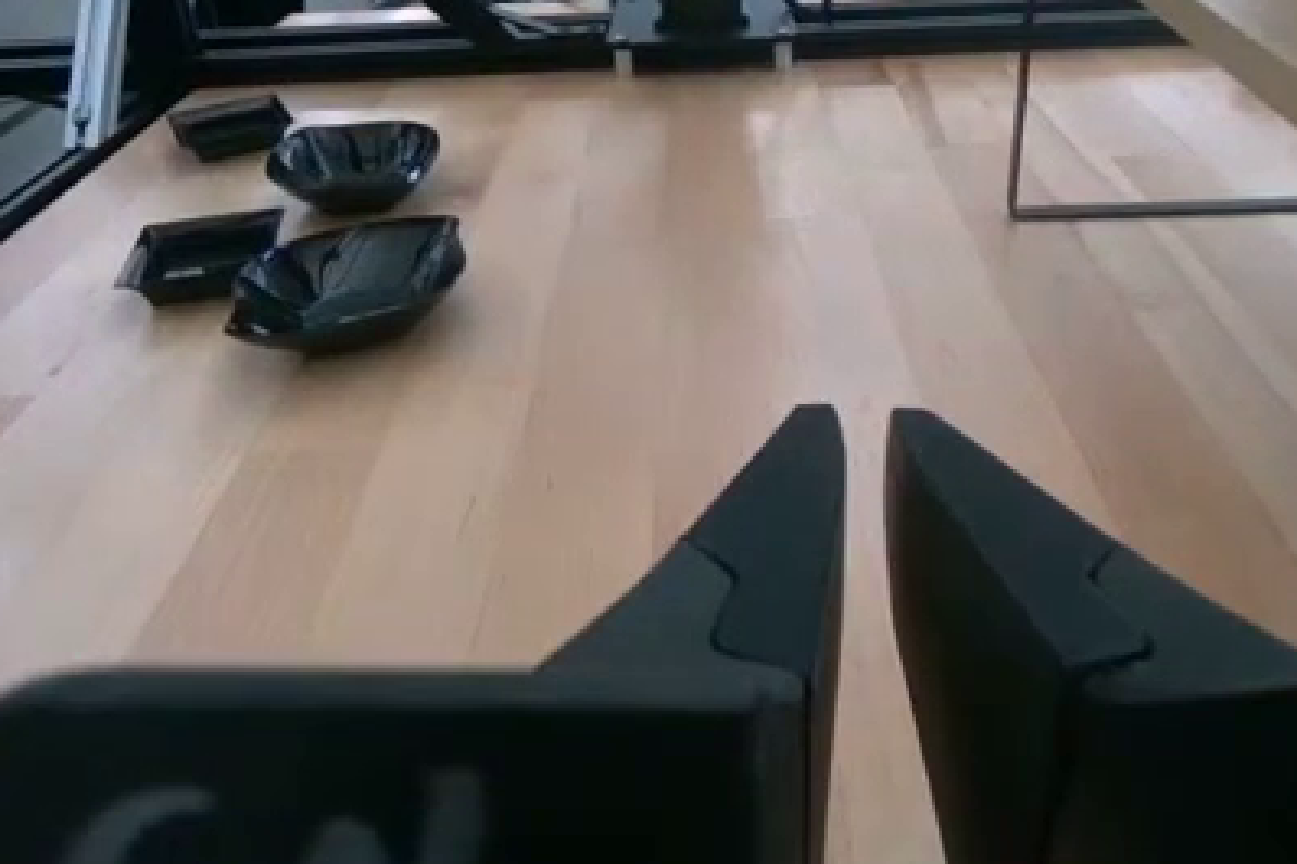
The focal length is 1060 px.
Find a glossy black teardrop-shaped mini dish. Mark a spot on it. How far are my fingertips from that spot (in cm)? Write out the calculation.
Where the fingertips would meet: at (866, 486), depth ≈ 10.9 cm
Glossy black teardrop-shaped mini dish: at (343, 288), depth ≈ 43.6 cm
Forward = object depth − fingertip depth = 43.6 − 10.9 = 32.7 cm
Right of the fingertips ≈ -18.4 cm
Down from the fingertips ≈ -2.6 cm
Straight-line distance = √(forward² + right² + down²) = √(32.7² + (-18.4)² + (-2.6)²) = 37.6 cm
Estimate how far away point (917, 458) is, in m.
0.093
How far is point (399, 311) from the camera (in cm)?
43.1
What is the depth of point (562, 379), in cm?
41.6
